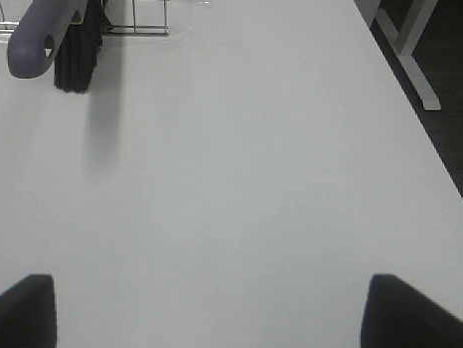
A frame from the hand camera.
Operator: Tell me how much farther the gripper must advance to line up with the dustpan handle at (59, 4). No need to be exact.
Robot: I'd say 31 cm.
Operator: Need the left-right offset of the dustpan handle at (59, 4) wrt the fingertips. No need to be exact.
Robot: That's 11 cm to the left.
